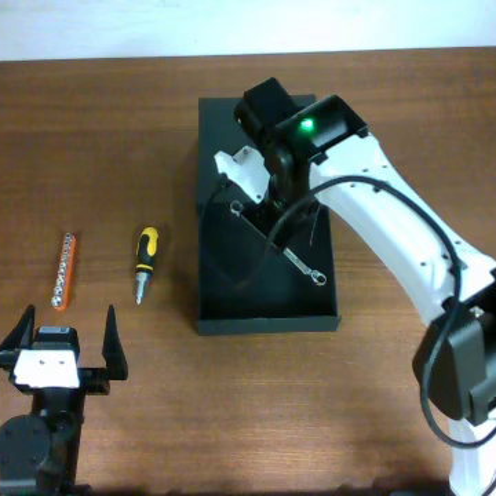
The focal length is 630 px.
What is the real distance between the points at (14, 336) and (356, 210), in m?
0.426
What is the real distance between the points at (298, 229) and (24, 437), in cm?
36.5
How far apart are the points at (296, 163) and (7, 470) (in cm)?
39.2
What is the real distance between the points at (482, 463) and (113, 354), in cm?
39.8
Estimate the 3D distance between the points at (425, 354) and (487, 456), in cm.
14.8
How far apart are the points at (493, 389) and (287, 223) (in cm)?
30.2
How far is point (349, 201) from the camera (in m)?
0.547
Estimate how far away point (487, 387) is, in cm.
50.9
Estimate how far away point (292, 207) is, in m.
0.691
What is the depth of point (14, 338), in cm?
72.4
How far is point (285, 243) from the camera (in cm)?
72.3
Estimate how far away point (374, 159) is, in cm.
54.8
